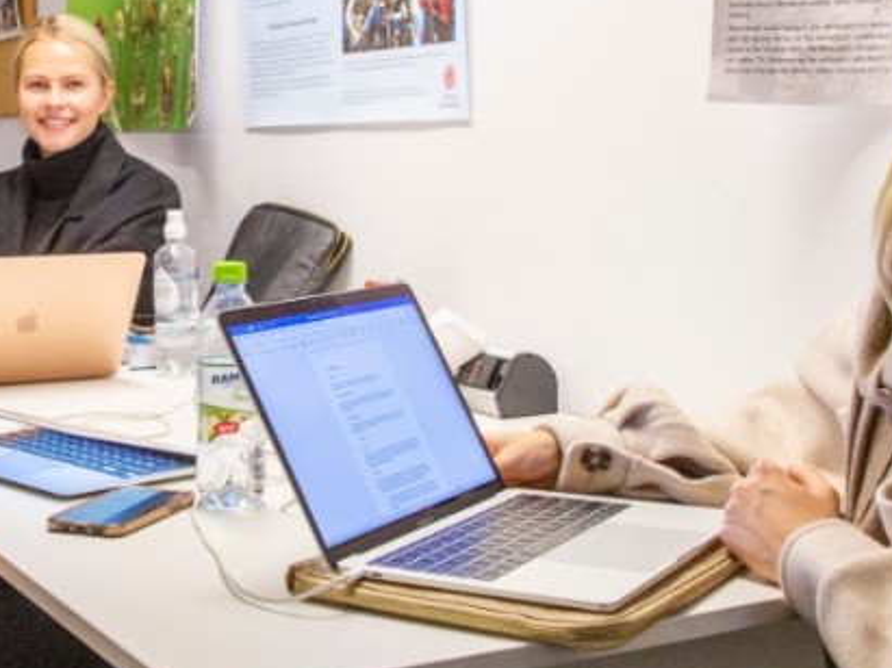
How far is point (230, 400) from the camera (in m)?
1.681
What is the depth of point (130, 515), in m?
1.553
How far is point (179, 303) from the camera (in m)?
2.756
